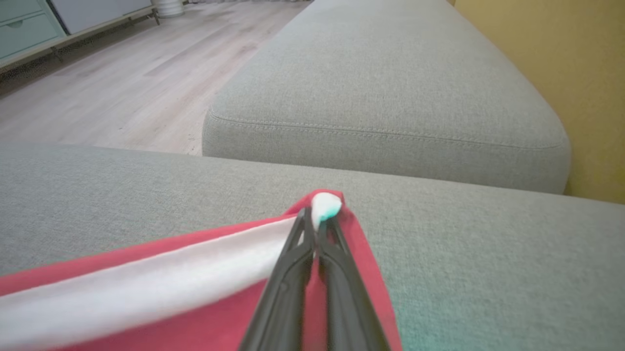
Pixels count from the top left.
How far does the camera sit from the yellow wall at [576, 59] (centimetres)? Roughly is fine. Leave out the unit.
35
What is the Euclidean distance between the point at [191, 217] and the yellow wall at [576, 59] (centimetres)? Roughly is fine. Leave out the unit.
58
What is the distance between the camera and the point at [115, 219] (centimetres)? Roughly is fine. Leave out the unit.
17
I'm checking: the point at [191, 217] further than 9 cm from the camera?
yes
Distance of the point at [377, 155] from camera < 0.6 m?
yes
